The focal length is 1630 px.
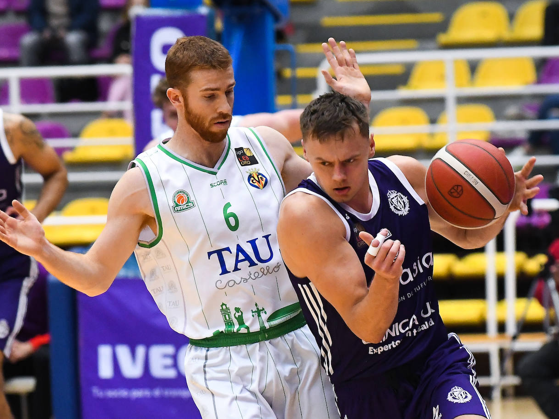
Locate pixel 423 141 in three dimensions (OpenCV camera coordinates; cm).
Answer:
(167, -79, 1893)

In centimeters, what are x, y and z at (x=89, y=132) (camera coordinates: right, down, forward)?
(-226, -91, 1943)

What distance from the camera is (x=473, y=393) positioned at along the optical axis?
5.71 meters

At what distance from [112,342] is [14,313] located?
114 centimetres

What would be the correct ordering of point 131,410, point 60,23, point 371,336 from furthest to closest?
1. point 60,23
2. point 131,410
3. point 371,336

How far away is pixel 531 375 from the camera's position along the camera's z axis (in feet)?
39.5

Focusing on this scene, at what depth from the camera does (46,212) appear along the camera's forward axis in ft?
31.5

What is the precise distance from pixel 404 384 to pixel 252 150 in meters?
1.21

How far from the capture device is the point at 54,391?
10.8 metres

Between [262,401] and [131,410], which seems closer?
[262,401]

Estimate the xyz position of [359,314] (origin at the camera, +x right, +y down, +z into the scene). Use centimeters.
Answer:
(26, 35, 540)

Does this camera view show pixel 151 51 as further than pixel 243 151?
Yes

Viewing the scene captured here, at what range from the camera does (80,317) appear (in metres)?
10.7

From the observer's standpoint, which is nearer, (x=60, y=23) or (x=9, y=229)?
(x=9, y=229)

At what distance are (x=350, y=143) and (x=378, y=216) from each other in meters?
0.50

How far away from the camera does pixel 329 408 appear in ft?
20.8

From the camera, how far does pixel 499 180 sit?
6.32 metres

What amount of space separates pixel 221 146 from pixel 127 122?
12.9 metres

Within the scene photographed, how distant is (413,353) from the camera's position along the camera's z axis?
19.7 ft

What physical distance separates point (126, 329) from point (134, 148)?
1598 millimetres

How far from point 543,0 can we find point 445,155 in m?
16.9

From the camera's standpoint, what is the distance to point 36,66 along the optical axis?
21.0 metres

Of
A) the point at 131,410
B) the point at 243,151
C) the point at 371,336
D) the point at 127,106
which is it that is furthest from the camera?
the point at 127,106
